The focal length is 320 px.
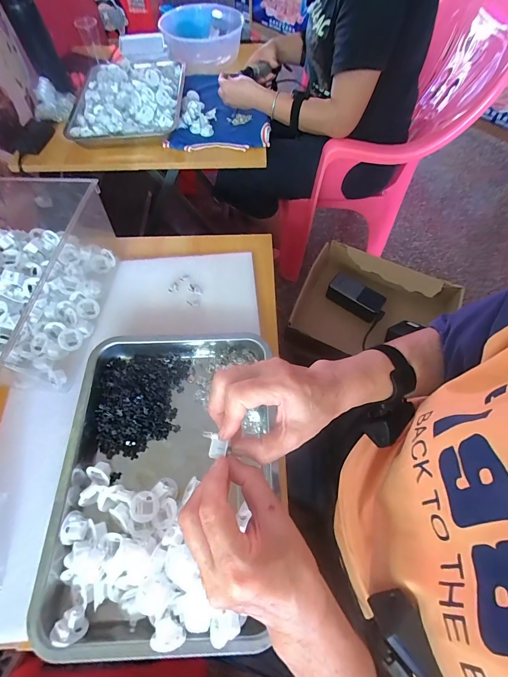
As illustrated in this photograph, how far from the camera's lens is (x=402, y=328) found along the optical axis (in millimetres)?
730

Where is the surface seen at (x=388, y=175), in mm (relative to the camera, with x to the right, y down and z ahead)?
(390, -470, 915)

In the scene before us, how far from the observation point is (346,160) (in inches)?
32.45

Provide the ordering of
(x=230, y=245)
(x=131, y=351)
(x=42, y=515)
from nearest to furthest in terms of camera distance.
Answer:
(x=42, y=515) → (x=131, y=351) → (x=230, y=245)

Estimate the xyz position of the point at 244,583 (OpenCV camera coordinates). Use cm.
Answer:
(-0.6, 15.1, 19.6)

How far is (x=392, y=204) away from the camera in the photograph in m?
1.052

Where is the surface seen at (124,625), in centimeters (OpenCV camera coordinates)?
(-14.3, 31.7, 34.9)

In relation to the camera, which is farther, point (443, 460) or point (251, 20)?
point (251, 20)

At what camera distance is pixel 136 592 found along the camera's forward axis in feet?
1.165

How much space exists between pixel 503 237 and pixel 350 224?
64.8cm

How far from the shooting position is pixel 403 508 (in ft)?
0.974

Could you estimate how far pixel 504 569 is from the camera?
0.665ft

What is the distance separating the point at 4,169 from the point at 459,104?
116.2 cm

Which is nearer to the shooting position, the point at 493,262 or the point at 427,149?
the point at 427,149

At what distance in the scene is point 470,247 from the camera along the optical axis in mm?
1317

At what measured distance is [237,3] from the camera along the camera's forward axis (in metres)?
1.928

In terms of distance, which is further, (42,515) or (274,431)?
(42,515)

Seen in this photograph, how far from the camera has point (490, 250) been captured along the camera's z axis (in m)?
1.309

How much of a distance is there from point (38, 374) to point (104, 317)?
13.3 centimetres

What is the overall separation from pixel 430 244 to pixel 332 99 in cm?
82.0

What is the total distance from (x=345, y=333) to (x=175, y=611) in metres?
0.630

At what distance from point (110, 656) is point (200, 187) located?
1.407m

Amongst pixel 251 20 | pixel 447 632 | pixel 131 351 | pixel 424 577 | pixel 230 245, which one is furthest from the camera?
pixel 251 20
